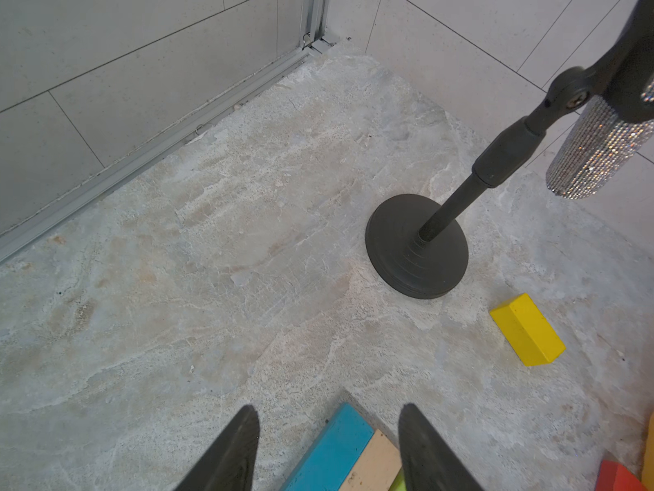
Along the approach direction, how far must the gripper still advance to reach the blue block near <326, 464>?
~49 millimetres.

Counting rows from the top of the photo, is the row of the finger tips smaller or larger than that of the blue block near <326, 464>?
Smaller.

